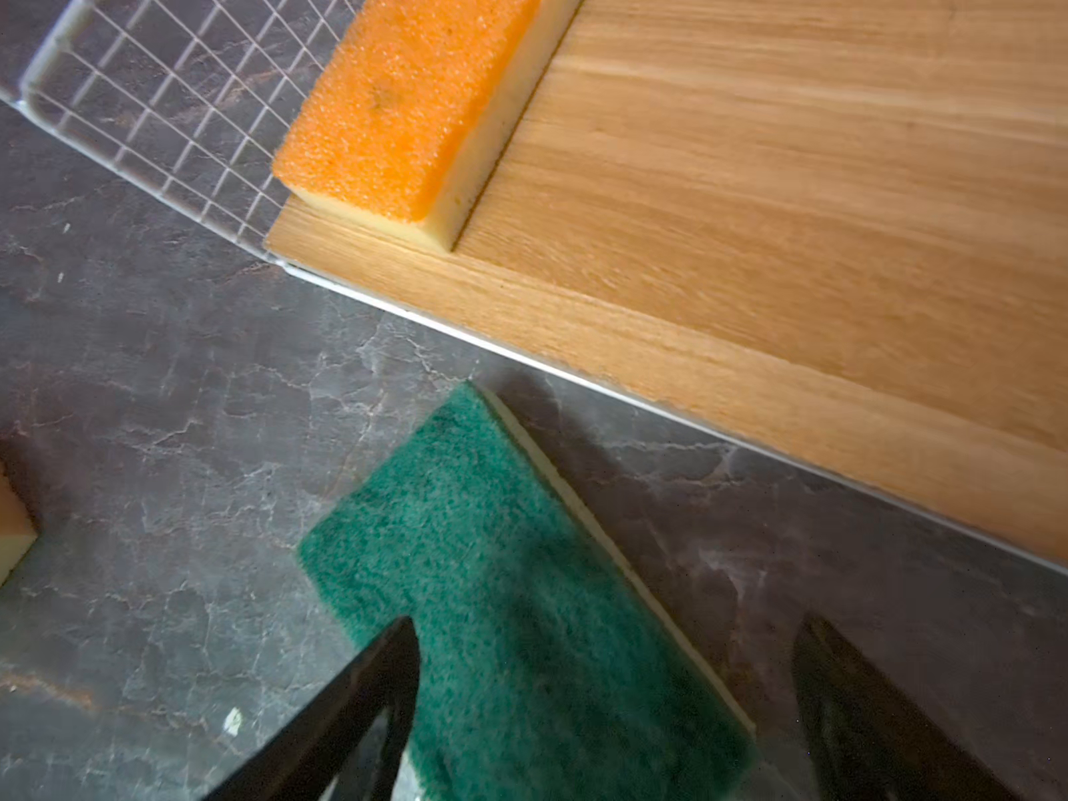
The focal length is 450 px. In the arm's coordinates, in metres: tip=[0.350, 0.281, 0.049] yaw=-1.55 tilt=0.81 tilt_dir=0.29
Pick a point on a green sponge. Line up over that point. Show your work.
Green sponge: pixel (573, 702)
Going straight down, the gripper lands at: (610, 633)
Error right in the image ≈ -0.009 m
Error up in the image ≈ -0.014 m
Image right, in the arm's axes = (cos(yaw), sin(yaw)) = (cos(-1.55), sin(-1.55)) = (0.021, -1.000)
Image up, in the arm's axes = (-sin(yaw), cos(yaw)) = (1.000, 0.021)
Move = error right × image right + error up × image up = -0.009 × (0.021, -1.000) + (-0.014) × (1.000, 0.021) = (-0.014, 0.009) m
Target = tip + move = (0.350, 0.281) + (-0.014, 0.009) = (0.336, 0.290) m
Length of the move = √((-0.014)² + 0.009²) = 0.017 m
Lined up before the move (within 0.02 m)? 0.017 < 0.02, so yes
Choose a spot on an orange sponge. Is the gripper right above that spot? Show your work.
Orange sponge: pixel (413, 109)
Going straight down, the gripper lands at: (610, 633)
Error right in the image ≈ -0.062 m
Error up in the image ≈ 0.148 m
Image right, in the arm's axes = (cos(yaw), sin(yaw)) = (cos(-1.55), sin(-1.55)) = (0.021, -1.000)
Image up, in the arm's axes = (-sin(yaw), cos(yaw)) = (1.000, 0.021)
Move = error right × image right + error up × image up = -0.062 × (0.021, -1.000) + 0.148 × (1.000, 0.021) = (0.147, 0.065) m
Target = tip + move = (0.350, 0.281) + (0.147, 0.065) = (0.497, 0.346) m
Length of the move = √(0.147² + 0.065²) = 0.161 m
Lined up (within 0.02 m)? 0.161 ≥ 0.02, so no
